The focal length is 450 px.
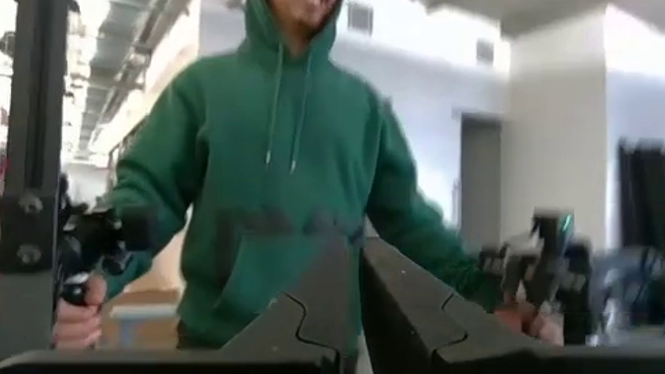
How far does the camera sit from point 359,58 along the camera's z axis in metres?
3.95

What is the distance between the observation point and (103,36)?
164.95 inches

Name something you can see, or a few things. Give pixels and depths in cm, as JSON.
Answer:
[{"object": "green hoodie", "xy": [280, 175], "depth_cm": 76.0}]

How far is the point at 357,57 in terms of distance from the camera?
394.0 cm

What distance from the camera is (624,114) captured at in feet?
13.32

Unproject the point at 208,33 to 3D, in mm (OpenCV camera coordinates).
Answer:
(-896, -1104, 3188)

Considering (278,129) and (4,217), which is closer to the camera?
(4,217)

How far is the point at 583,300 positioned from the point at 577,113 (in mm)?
3931

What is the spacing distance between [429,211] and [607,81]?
12.960 feet

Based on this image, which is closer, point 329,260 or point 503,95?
point 329,260

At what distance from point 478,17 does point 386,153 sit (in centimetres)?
394.2

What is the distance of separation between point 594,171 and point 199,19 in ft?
11.78

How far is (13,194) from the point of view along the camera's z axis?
8.01 inches

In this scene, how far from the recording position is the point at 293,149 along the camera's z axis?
76.8 cm

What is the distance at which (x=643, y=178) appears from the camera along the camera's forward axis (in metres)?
4.23

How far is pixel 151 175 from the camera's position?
0.70m

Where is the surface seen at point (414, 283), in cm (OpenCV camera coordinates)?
(1.4, 1.7, 7.9)

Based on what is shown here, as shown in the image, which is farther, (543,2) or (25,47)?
(543,2)
